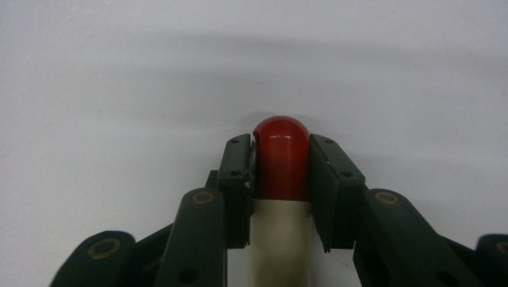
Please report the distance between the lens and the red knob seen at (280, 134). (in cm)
The red knob seen at (280, 134) sits about 8.9 centimetres away.
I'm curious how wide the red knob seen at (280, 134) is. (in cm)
I'd say 1.8 centimetres.
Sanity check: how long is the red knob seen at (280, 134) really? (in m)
Best guess, 0.029 metres.
